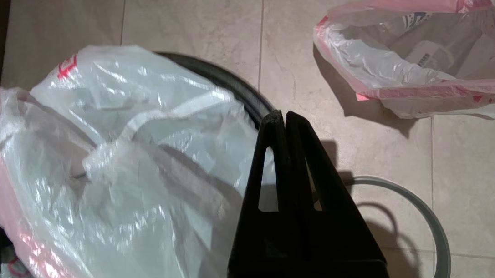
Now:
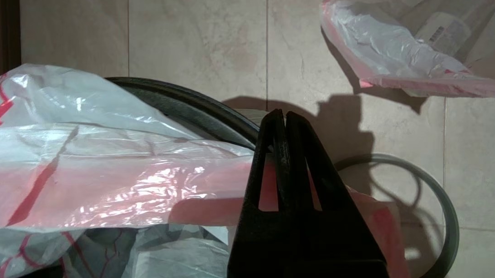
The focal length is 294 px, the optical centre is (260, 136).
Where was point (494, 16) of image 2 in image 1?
[474, 46]
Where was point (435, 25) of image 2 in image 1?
[421, 52]
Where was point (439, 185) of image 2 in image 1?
[428, 208]
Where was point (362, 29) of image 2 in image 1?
[354, 51]
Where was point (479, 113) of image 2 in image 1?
[464, 138]
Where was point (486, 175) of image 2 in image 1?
[473, 199]
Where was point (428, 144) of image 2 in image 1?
[416, 167]
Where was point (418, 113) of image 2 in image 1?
[406, 136]
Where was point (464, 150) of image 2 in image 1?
[451, 174]
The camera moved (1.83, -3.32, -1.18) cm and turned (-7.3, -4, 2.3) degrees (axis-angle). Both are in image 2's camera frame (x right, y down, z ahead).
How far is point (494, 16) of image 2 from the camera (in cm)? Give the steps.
Same point in image 1: (474, 46)
Lens distortion: too large to triangulate
Estimated depth ≈ 40.6 cm
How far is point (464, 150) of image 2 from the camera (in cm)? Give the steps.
Same point in image 1: (451, 174)
Lens distortion: small
With the camera's turn undone = (451, 174) rotated by (7.3, 4, -2.3) degrees = (481, 129)
Shift in y = 129 − 150 = -21 px
Pixels from centre = 129 − 136 = -7 px
Depth = (focal length × move down − pixels from centre × move ahead) ÷ shift = (294 × (-3.32) − (-7) × (-1.18)) ÷ (-21) = (-976.08 − 8.26) ÷ (-21) = -984.34 ÷ (-21) = 46.9 cm
